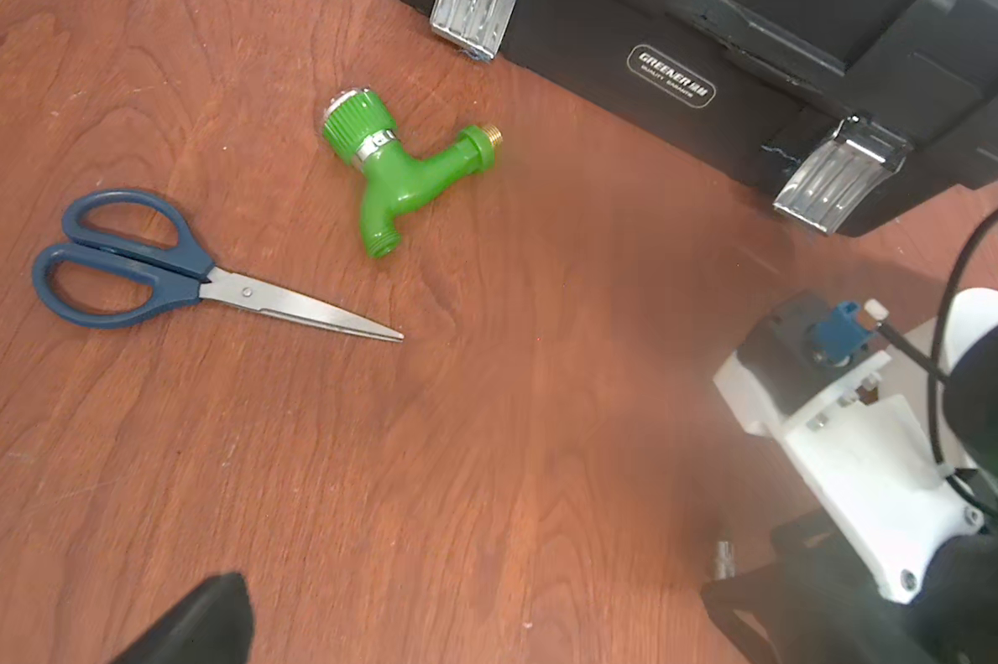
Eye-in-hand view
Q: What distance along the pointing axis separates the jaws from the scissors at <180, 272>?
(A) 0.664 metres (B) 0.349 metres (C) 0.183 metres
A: C
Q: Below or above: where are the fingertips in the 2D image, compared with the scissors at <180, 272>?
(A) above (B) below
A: B
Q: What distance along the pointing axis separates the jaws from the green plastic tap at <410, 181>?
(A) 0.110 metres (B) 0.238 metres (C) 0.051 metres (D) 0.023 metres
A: B
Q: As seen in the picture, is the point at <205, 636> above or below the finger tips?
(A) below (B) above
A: A
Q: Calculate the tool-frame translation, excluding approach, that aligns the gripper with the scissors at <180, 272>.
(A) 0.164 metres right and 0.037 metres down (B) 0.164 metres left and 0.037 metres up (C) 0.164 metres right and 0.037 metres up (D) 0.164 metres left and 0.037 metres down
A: D
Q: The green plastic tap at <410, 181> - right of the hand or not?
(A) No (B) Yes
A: A
